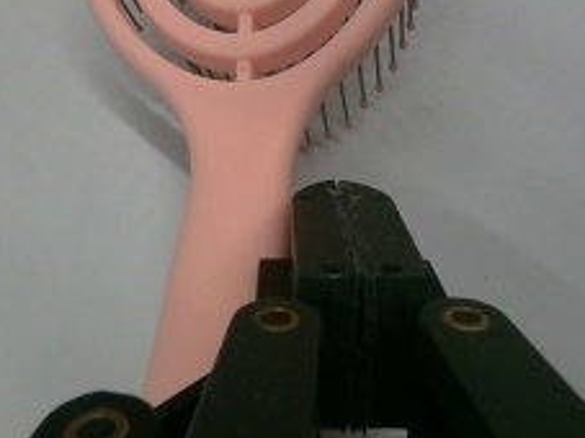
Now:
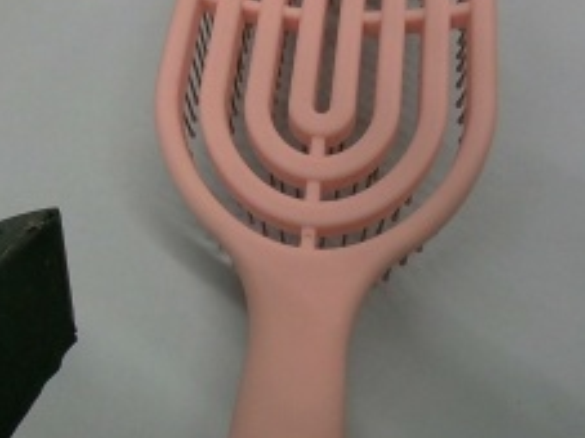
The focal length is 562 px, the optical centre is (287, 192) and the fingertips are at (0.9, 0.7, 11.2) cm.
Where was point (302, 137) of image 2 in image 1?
out of view
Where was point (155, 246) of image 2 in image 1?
[109, 111]
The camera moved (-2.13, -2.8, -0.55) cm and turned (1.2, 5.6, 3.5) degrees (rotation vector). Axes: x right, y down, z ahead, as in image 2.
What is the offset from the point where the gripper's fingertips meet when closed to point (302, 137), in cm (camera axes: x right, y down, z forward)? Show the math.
In image 1: out of view, so can't triangulate
Depth ≈ 10.1 cm
Right of the camera = (x - centre x) · depth / focal length = (302 - 287) · 10.1 / 562 = 0.3 cm
Down from the camera = (y - centre y) · depth / focal length = (137 - 192) · 10.1 / 562 = -1.0 cm
From the fingertips = (right, down, depth) - fingertips = (0.3, -1.0, 10.1) - (0.9, 0.7, 11.2) = (-0.6, -1.7, -1.1) cm
Between the fingers? no
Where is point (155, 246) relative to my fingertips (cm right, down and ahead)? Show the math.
In image 1: (109, 111)
Lens distortion: small
Corrected for the turn = (109, 111) rotated by (-1.2, -5.6, -3.5) degrees = (43, 133)
Shift in y = 133 - 246 = -113 px
Pixels from centre = 133 - 192 = -59 px
Depth = (focal length · move down - pixels from centre · move ahead) / shift = (562 · (-2.8) - (-59) · (-0.55)) / (-113) = (-1573.6 - 32.45) / (-113) = -1606.05 / (-113) = 14.2 cm
Right of the camera = (x - centre x) · depth / focal length = (155 - 287) · 14.2 / 562 = -3.3 cm
Down from the camera = (y - centre y) · depth / focal length = (246 - 192) · 14.2 / 562 = 1.4 cm
From the fingertips = (right, down, depth) - fingertips = (-3.3, 1.4, 14.2) - (0.9, 0.7, 11.2) = (-4.2, 0.7, 3.0) cm
Between the fingers? no
